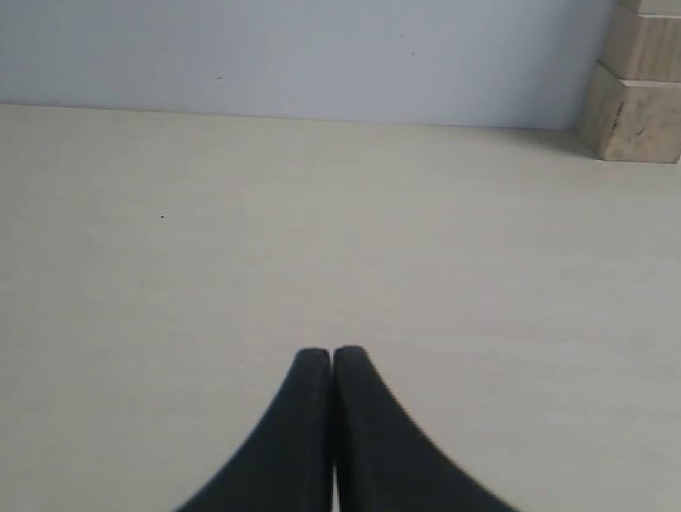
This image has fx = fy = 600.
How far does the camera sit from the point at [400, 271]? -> 0.438 m
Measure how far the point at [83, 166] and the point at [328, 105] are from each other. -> 0.251 m
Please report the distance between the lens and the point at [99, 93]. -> 0.621 m
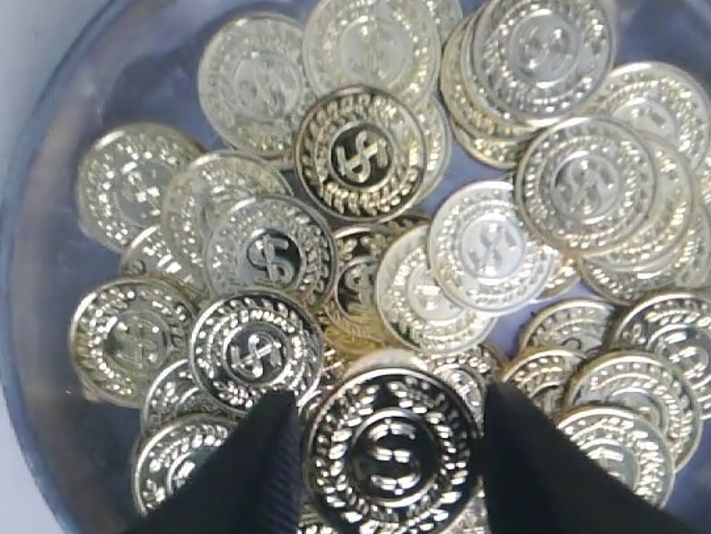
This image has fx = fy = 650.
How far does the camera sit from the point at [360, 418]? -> 0.110 m
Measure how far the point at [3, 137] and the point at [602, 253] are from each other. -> 0.156 m
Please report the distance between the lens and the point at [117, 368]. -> 0.173 m
